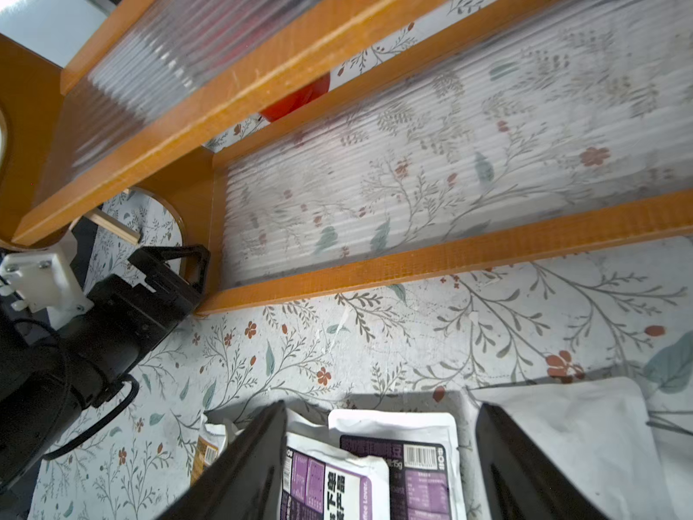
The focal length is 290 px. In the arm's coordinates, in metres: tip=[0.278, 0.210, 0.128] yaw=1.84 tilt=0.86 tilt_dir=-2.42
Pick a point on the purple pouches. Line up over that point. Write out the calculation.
Purple pouches: at (414, 467)
Going straight down, the gripper lands at: (468, 383)
Offset right in the image ≈ -0.034 m
Offset up in the image ≈ -0.048 m
Image right, in the arm's axes = (cos(yaw), sin(yaw)) = (cos(1.84), sin(1.84)) = (-0.266, 0.964)
Image up, in the arm's axes = (-sin(yaw), cos(yaw)) = (-0.964, -0.266)
Move = offset right · image right + offset up · image up = -0.034 · (-0.266, 0.964) + (-0.048) · (-0.964, -0.266) = (0.055, -0.020) m
New position = tip + move = (0.278, 0.210) + (0.055, -0.020) = (0.333, 0.190) m
Distance to move = √(0.055² + (-0.020)²) = 0.059 m
Already lined up (within 0.02 m)? 0.059 ≥ 0.02, so no
